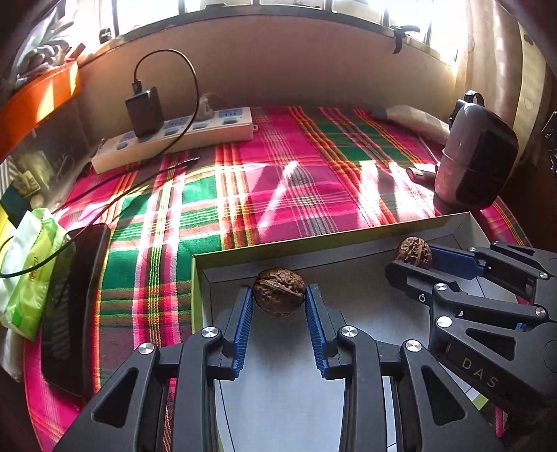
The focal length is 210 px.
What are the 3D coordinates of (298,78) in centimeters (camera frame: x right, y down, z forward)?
(4.0, -31.2, 34.0)

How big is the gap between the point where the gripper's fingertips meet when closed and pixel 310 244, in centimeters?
3.6

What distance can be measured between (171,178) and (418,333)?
0.274 metres

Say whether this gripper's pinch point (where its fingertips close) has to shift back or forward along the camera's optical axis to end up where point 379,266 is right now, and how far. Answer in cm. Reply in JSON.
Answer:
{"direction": "forward", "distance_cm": 1.9}

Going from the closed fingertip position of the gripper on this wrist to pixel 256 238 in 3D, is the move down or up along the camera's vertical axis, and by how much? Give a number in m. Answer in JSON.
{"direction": "up", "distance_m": 0.033}

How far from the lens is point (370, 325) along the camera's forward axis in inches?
4.86

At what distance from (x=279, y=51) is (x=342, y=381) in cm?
47.4

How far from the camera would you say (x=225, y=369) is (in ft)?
0.208

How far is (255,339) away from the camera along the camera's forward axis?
0.389 feet

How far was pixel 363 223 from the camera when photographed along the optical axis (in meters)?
0.179

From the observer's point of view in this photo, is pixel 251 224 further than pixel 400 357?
Yes

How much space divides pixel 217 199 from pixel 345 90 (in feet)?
1.266

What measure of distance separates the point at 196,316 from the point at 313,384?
3.05 inches

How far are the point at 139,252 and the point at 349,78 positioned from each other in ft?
1.570

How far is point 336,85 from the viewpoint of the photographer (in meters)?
0.356

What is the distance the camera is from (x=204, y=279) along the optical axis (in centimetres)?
12.5

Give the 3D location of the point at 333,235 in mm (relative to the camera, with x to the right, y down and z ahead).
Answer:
(33, 0, 126)

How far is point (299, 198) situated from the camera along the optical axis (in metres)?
0.195

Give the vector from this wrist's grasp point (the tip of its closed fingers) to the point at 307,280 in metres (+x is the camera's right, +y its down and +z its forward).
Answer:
(0.020, -0.005, 0.011)

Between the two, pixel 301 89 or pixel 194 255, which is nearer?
pixel 194 255

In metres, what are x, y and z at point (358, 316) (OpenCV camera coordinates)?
(0.053, 0.053, 0.127)

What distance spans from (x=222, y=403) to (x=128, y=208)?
201 millimetres

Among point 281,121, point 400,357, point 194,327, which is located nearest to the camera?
point 400,357

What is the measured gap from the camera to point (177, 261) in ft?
0.492

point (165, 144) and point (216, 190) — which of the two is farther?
point (165, 144)

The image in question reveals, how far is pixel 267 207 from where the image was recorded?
186 mm

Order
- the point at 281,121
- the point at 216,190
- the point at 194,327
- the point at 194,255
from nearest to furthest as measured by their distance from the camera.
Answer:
the point at 194,327 → the point at 194,255 → the point at 216,190 → the point at 281,121
